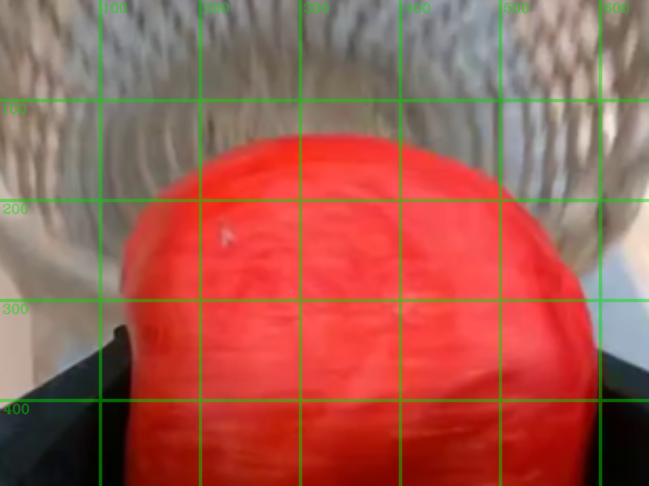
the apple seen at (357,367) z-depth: 3 in
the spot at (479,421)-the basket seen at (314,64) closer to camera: the spot at (479,421)
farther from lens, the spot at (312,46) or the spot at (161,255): the spot at (312,46)
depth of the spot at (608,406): 3 in
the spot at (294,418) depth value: 3 in
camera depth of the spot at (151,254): 3 in
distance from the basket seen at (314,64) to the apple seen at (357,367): 17 in
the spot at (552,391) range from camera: 3 in
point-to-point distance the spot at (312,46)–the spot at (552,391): 17 in
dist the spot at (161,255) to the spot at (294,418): 1 in
